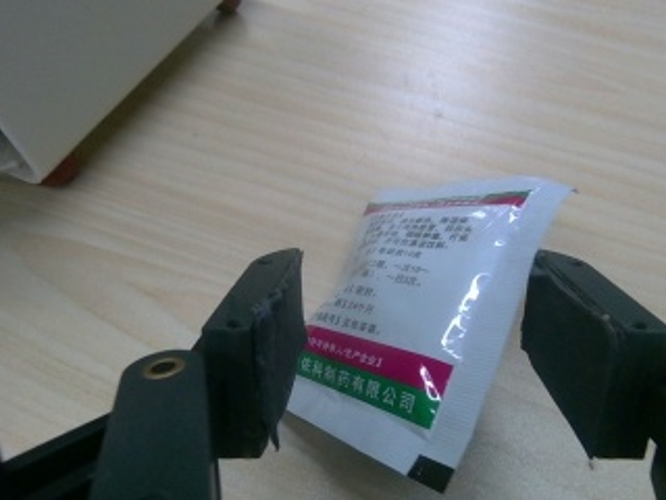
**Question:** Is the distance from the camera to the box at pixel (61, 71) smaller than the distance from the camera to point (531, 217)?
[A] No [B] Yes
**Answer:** [A]

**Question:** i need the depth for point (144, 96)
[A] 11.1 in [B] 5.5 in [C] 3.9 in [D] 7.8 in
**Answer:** [D]

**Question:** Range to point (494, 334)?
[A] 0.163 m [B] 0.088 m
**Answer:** [B]

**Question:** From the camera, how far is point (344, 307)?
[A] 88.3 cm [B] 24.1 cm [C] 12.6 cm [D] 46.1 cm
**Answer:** [C]

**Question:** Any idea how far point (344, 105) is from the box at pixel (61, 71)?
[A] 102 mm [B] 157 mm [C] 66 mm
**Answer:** [A]

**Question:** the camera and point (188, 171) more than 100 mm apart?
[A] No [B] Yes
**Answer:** [B]

